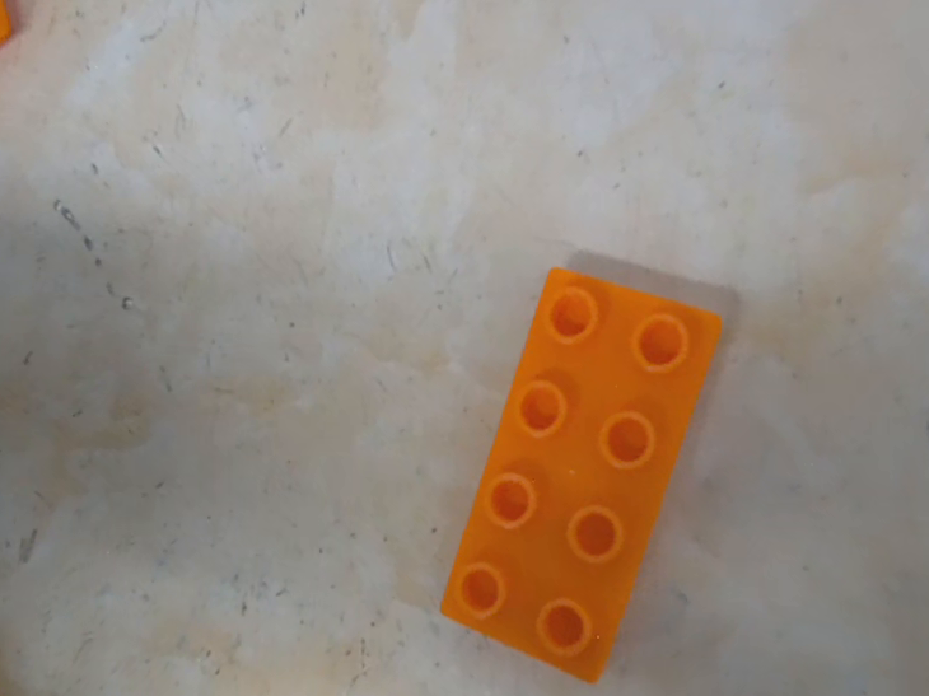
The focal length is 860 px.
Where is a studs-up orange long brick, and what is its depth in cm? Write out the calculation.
Pixel: (615, 364)
Edge pixels: (494, 445), (662, 501)
Apparent size = √((662 - 494)² + (501 - 445)²) = 177 px
Actual size ≈ 3.0 cm
Depth = focal length × actual size / apparent size = 860 × 3.0 / 177 = 14.6 cm
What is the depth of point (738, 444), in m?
0.15
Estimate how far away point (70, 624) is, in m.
0.20
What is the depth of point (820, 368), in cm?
14.4
